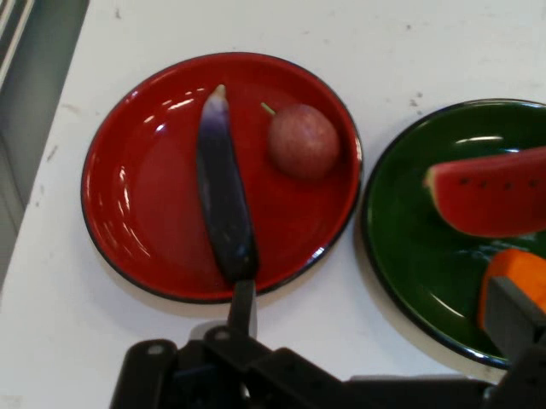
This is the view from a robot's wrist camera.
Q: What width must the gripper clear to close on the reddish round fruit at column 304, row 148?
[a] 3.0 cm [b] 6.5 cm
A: b
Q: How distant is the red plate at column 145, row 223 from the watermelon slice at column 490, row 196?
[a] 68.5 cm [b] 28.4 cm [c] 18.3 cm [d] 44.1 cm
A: b
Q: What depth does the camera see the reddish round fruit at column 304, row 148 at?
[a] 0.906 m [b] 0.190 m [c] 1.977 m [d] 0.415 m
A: d
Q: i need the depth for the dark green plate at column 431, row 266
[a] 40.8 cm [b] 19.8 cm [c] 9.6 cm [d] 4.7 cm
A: a
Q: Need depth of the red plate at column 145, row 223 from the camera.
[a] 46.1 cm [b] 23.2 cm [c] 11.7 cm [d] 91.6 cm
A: a
